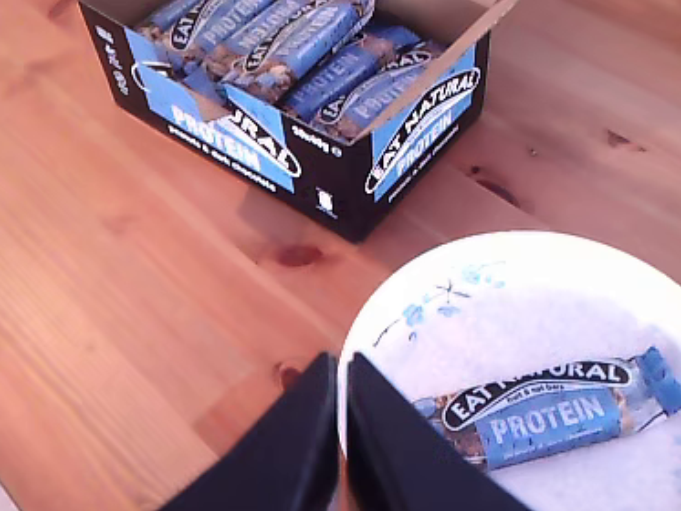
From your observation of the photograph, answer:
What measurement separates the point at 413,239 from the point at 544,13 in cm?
24.1

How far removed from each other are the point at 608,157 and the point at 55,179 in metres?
0.368

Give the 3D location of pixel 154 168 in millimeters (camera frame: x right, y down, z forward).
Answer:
(-127, -59, 559)

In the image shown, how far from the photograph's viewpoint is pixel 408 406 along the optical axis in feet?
0.365

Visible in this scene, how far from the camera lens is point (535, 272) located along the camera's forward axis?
0.458 meters

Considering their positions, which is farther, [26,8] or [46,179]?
[26,8]

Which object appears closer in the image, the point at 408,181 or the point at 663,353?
the point at 663,353

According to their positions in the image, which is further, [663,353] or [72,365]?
[72,365]

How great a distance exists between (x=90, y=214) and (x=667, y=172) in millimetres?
370

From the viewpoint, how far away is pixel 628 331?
441 mm

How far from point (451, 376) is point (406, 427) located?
1.118ft

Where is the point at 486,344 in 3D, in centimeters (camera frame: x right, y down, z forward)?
(7.8, 4.7, 44.7)

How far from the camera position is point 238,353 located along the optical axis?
1.530 feet

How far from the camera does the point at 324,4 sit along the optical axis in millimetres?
523

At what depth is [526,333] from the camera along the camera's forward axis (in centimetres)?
45.0

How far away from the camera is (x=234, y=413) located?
17.46 inches

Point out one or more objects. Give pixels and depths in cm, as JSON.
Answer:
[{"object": "plate", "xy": [554, 285], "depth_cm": 45.7}]

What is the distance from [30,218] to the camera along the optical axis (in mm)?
539
